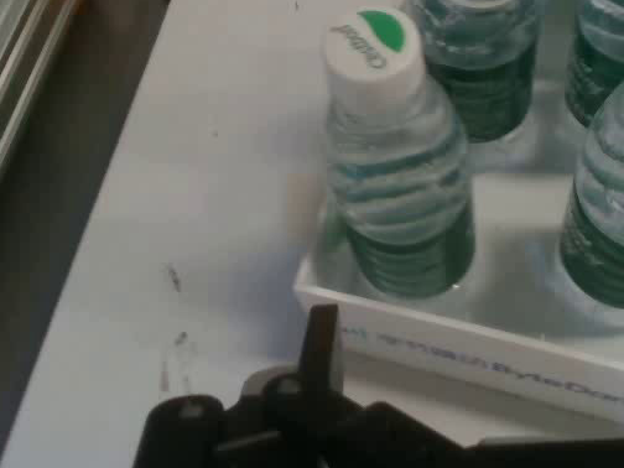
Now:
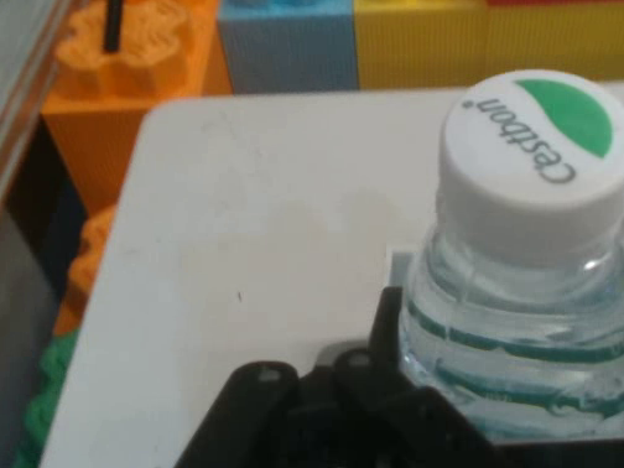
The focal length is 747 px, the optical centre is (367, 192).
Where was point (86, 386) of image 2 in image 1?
[163, 69]
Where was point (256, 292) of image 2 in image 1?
[313, 4]
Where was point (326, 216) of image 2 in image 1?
out of view
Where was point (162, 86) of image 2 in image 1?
out of view
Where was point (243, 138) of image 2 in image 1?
out of view
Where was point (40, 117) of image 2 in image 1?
out of view
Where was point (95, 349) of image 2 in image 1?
[173, 41]
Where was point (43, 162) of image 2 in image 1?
out of view
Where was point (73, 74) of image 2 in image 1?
out of view
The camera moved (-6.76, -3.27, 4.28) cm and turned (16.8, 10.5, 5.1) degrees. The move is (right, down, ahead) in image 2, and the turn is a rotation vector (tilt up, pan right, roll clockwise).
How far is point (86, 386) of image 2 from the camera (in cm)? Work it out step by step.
Same point in image 1: (163, 69)
Lens distortion: small
With the camera's turn undone = (163, 69) rotated by (-16.8, -10.5, -5.1) degrees = (5, 316)
Disparity in x = 5 − 86 = -81 px
Pixels from centre = 5 − 367 = -362 px
Depth = (focal length × move right − pixels from centre × move ahead) / disparity = (747 × (-6.76) − (-362) × 4.28) / (-81) = (-5049.72 − (-1549.36)) / (-81) = -3500.36 / (-81) = 43.2 cm
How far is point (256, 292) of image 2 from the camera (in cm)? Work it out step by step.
Same point in image 1: (313, 4)
Lens distortion: small
With the camera's turn undone = (313, 4) rotated by (-16.8, -10.5, -5.1) degrees = (168, 237)
Disparity in x = 168 − 256 = -88 px
Pixels from centre = 168 − 367 = -199 px
Depth = (focal length × move right − pixels from centre × move ahead) / disparity = (747 × (-6.76) − (-199) × 4.28) / (-88) = (-5049.72 − (-851.72)) / (-88) = -4198 / (-88) = 47.7 cm
